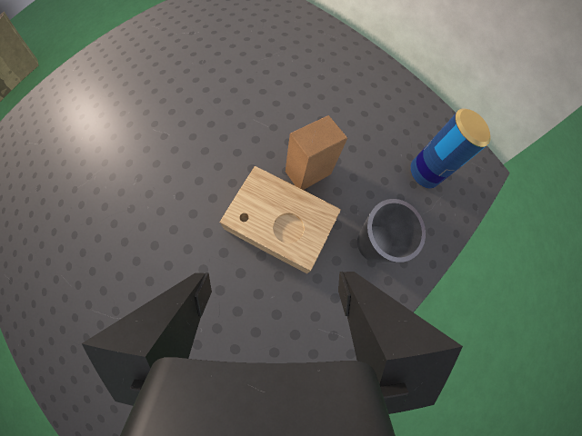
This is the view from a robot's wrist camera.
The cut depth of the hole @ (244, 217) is 1.6 cm.
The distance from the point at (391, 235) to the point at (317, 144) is 15.8 cm.
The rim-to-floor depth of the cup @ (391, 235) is 6.4 cm.
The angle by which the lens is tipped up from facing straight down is 17°.
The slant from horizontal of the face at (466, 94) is 90°.
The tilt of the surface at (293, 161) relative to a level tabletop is 90°.
